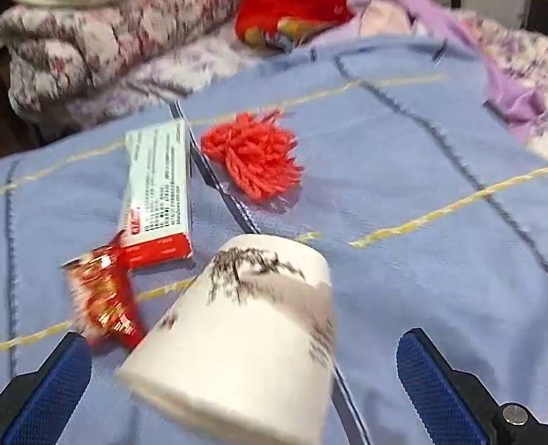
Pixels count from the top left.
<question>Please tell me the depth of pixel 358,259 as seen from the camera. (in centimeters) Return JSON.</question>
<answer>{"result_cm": 19.6}</answer>
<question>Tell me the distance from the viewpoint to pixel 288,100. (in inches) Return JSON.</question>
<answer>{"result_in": 12.0}</answer>
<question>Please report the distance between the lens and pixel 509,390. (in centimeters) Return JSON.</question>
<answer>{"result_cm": 13.4}</answer>
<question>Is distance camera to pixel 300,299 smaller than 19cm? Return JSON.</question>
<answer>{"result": true}</answer>
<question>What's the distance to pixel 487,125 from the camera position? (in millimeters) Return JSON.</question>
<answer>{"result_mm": 270}</answer>
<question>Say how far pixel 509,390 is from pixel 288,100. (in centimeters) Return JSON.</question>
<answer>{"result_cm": 26.4}</answer>
